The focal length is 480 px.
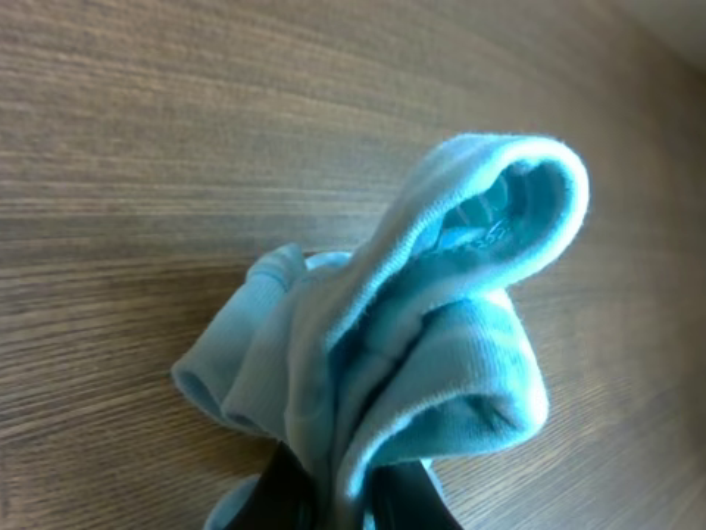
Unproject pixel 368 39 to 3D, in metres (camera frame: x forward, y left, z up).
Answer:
(0.236, -0.008, 0.112)

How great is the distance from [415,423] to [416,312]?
1.7 cm

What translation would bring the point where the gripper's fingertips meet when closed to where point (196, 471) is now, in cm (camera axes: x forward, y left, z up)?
(6.6, 5.2, -3.7)

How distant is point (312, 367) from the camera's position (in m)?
0.072

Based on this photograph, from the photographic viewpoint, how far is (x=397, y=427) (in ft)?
0.224

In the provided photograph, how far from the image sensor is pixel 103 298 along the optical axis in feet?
0.485

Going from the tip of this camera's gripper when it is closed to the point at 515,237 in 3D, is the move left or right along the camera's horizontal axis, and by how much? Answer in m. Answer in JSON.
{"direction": "right", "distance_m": 0.026}

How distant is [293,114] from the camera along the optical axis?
0.202 metres

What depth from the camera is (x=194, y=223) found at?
16.9cm

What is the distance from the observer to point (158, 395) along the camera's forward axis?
6.14 inches

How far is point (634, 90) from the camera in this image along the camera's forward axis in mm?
488

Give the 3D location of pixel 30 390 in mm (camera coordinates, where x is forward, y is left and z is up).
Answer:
(133, 91, -36)

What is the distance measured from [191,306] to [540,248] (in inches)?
5.08

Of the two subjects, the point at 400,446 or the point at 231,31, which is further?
the point at 231,31

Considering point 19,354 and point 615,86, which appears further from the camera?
point 615,86

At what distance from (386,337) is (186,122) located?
5.23 inches

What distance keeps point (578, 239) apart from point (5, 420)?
36.8cm

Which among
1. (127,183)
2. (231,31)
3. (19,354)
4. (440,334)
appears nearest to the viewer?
(440,334)

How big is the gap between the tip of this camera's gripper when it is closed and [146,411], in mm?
88

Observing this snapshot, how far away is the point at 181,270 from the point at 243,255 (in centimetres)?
2.4

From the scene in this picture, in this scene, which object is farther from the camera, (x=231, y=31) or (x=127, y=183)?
(x=231, y=31)

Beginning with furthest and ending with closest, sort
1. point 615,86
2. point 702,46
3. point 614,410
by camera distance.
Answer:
point 702,46, point 615,86, point 614,410

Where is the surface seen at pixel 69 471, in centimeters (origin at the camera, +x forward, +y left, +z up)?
(13.7, 8.3, -6.0)

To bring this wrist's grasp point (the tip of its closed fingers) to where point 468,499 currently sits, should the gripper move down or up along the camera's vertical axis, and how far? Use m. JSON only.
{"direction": "down", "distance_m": 0.092}

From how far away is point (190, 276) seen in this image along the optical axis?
0.166 meters

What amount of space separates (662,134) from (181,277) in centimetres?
57.0

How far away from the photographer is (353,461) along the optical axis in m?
0.069
